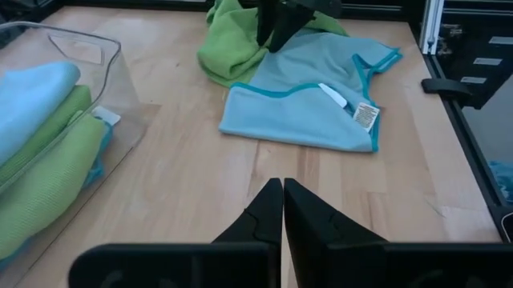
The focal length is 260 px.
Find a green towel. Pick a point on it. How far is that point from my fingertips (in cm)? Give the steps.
Where the fingertips would meet: pixel (282, 191), depth: about 11.0 cm
Green towel: pixel (40, 196), depth: about 22.3 cm
Ahead = object depth - fingertip depth = 22.3 - 11.0 = 11.3 cm
Right of the fingertips: about -20.0 cm
Down from the fingertips: about 2.4 cm
Distance = sqrt(ahead^2 + right^2 + down^2) = sqrt(11.3^2 + (-20.0)^2 + 2.4^2) = 23.1 cm
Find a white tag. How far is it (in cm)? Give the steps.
Position in the image: (365, 115)
Opposite edges: (356, 111), (374, 121)
Apparent size = sqrt((374 - 356)^2 + (121 - 111)^2) = 21 px
Actual size: about 2.4 cm
Depth = focal length * actual size / apparent size = 260 * 2.4 / 21 = 29.7 cm
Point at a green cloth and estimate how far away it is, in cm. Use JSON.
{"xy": [230, 53], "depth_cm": 37.8}
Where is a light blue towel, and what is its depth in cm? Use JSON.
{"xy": [36, 87], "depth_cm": 26.1}
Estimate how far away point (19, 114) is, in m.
0.23
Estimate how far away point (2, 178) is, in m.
0.21
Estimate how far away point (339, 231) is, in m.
0.06
